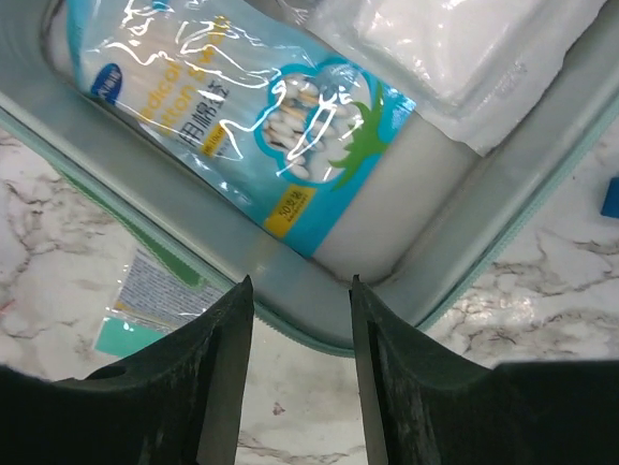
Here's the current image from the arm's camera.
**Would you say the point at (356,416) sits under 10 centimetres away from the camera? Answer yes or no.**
no

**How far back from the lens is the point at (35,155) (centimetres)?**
The depth is 25.8 centimetres.

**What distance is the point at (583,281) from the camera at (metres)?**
About 0.210 metres from the camera.

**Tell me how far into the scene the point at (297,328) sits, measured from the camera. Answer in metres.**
That's 0.160 metres.

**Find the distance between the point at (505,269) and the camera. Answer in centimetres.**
The point at (505,269) sits about 21.6 centimetres away.

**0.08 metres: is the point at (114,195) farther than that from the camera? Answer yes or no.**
yes

